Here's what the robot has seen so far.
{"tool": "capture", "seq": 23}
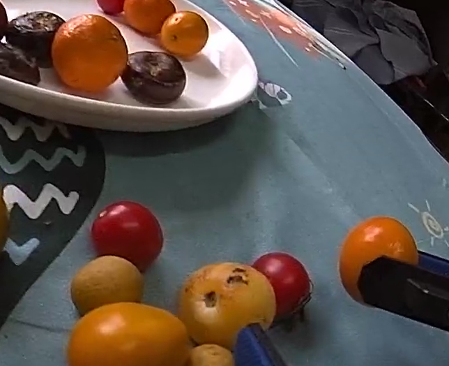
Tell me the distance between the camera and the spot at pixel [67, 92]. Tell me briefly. The depth is 234 mm.
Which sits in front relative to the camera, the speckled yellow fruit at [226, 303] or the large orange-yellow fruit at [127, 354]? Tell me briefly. The large orange-yellow fruit is in front.
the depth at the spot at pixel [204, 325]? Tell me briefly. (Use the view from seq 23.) The camera is 158 mm from the spot at pixel [204, 325].
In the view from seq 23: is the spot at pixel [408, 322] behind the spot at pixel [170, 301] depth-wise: Yes
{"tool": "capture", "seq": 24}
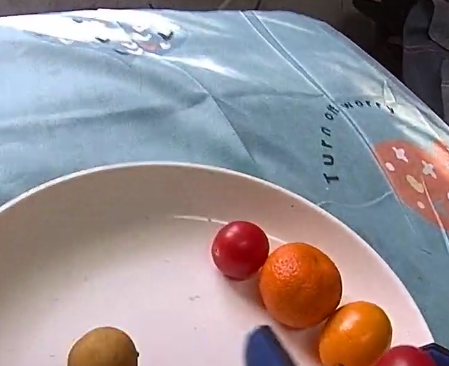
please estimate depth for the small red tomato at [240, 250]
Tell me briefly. Roughly 219 mm.
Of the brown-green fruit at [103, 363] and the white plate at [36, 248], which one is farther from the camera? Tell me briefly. I'd go with the white plate.
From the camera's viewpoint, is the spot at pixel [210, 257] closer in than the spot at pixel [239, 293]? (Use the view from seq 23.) No
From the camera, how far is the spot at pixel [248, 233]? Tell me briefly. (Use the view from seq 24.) Around 222 mm.
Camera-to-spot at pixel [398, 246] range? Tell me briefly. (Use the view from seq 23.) Around 159 mm.
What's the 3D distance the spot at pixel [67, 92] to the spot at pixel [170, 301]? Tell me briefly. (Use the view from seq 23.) I get 136 mm.
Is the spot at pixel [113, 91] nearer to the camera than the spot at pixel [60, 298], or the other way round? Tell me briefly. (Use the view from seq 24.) The spot at pixel [60, 298] is closest.
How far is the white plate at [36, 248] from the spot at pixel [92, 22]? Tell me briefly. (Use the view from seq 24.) Roughly 301 mm in a straight line.
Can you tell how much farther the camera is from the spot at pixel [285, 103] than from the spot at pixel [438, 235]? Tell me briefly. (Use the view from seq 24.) Around 59 mm, I think.
